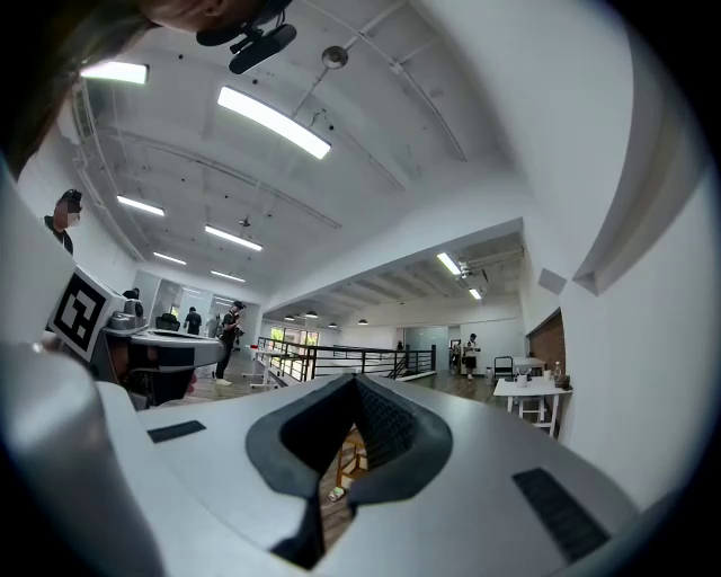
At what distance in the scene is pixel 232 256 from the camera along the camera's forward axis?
536.4 centimetres

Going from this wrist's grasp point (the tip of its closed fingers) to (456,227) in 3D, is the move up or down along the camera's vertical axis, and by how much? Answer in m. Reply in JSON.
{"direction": "up", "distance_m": 0.722}

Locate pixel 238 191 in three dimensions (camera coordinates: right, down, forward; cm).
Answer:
(-230.3, -198.8, 263.7)

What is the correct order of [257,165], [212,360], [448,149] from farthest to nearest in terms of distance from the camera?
1. [257,165]
2. [448,149]
3. [212,360]

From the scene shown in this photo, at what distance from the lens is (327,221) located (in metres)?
3.151

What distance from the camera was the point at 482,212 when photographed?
132.9 centimetres

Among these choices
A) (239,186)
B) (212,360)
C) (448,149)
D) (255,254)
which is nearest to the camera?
(212,360)

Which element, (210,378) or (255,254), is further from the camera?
(255,254)

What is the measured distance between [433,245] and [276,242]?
4173 millimetres

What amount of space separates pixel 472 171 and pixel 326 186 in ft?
6.848

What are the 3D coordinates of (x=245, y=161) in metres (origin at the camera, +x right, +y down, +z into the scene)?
(-1.701, -2.005, 1.940)

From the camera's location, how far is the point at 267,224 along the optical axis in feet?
12.013

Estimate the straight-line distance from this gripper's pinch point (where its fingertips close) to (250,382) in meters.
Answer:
4.280

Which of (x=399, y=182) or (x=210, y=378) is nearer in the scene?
(x=399, y=182)

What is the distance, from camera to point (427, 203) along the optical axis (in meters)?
1.863

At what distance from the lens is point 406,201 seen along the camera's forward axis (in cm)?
214.7

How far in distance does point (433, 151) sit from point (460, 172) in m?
0.466

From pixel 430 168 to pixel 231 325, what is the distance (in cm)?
431.2

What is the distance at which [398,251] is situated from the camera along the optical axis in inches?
80.95

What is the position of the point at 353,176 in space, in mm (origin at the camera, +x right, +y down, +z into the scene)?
(-47, -1730, 2241)

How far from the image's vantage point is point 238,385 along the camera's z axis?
2.713 m

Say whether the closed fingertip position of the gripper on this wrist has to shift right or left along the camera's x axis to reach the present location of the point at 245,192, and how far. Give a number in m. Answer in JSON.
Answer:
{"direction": "left", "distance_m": 2.162}

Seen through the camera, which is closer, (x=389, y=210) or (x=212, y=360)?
(x=212, y=360)

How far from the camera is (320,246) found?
12.799ft

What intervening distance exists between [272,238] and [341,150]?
10.348ft

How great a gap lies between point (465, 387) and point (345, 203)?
5391mm

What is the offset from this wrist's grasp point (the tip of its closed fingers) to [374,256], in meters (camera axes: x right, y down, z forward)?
(0.265, -0.569, 2.268)
